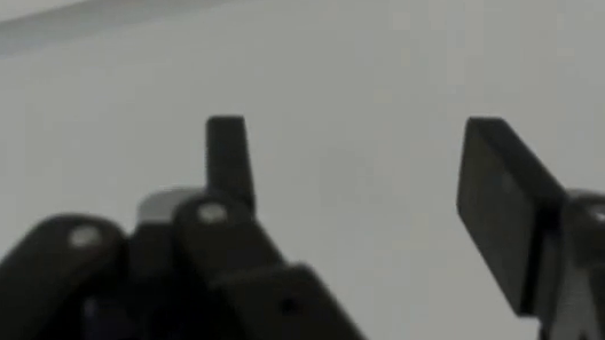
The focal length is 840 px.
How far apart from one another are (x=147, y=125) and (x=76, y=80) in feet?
0.110

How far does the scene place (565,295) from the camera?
11.8 cm

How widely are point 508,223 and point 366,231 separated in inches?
8.37

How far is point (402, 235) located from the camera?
36.3 centimetres

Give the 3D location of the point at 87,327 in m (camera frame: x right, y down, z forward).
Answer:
(-0.029, 0.021, 0.113)

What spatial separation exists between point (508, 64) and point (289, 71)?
0.085 meters

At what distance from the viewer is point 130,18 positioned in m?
0.316

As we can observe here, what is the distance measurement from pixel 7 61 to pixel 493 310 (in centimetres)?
22.9

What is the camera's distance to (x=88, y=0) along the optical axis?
11.98 inches

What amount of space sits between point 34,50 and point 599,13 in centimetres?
21.8

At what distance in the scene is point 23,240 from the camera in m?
0.116

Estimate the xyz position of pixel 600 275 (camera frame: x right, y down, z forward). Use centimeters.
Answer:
(3.6, 1.2, 11.0)

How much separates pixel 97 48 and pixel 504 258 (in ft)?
0.695

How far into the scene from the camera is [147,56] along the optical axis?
0.322 metres

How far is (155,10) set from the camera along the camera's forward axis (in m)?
0.316

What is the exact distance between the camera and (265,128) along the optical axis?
1.112ft

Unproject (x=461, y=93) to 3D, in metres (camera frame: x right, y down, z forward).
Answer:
(0.062, -0.031, 0.342)

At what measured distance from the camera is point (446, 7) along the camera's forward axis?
328 millimetres
